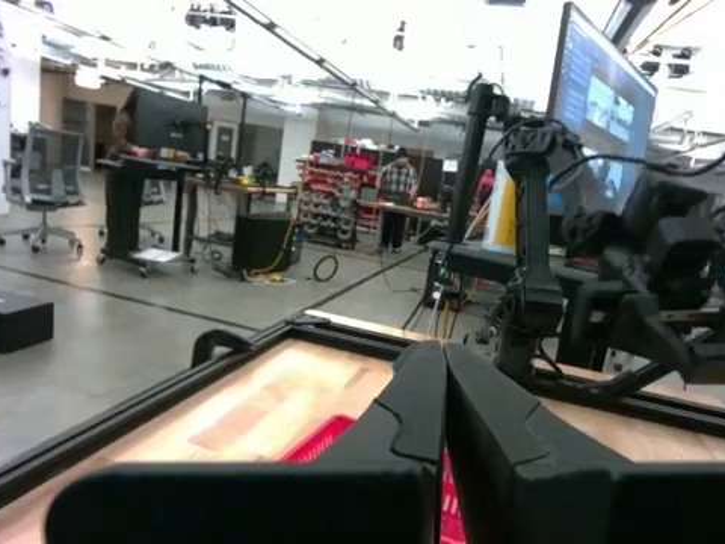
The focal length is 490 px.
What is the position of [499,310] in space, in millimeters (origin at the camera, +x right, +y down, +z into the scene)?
(210, 59, 737)

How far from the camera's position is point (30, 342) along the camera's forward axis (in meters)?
2.33

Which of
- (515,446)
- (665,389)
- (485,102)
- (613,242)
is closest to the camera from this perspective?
(515,446)

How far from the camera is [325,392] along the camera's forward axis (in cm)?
63.3

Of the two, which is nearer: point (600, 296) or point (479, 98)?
point (600, 296)

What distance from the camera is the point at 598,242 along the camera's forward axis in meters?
0.55

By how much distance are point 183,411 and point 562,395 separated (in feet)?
1.67

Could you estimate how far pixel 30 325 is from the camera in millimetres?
2341

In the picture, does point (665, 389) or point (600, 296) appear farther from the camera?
point (665, 389)

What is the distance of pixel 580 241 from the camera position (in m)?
0.57

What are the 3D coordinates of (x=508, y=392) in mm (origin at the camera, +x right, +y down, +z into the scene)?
(24, 19, 77)

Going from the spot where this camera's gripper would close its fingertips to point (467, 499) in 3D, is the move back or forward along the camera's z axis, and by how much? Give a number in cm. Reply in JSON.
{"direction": "back", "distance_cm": 2.8}

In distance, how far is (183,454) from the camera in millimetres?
471

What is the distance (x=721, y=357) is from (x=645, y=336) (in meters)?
0.06

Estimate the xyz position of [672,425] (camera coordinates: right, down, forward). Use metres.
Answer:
(0.435, 0.215, 0.649)

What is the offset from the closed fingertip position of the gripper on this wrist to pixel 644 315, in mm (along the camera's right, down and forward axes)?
(228, 17, 300)

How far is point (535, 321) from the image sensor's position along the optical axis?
27.10 inches

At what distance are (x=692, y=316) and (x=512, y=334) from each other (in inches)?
12.00

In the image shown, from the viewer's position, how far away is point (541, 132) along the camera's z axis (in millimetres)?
707

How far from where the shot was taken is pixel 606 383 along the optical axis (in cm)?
68.6

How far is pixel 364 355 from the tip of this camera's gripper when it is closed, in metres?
0.66

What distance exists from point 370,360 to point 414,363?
0.67 meters

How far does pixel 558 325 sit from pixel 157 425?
0.54 metres

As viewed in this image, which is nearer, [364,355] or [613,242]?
[613,242]

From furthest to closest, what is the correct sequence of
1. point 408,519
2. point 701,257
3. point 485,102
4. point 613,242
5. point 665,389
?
point 485,102
point 665,389
point 613,242
point 701,257
point 408,519

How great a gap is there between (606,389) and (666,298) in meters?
0.29

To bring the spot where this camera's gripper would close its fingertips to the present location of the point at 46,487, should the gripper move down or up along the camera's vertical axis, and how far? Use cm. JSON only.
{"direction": "down", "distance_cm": 15.2}
